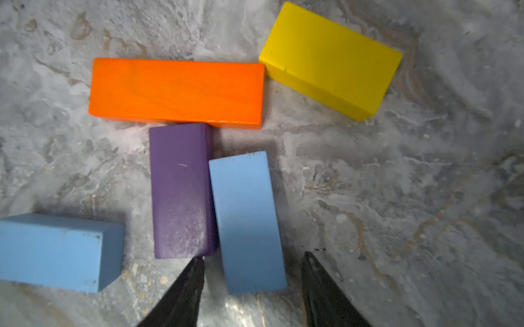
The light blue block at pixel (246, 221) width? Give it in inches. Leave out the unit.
1.1

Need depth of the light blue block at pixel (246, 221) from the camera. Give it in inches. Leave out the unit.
3.3

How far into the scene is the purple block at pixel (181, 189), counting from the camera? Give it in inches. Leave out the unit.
3.5

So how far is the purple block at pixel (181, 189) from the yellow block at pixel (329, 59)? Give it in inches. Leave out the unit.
3.6

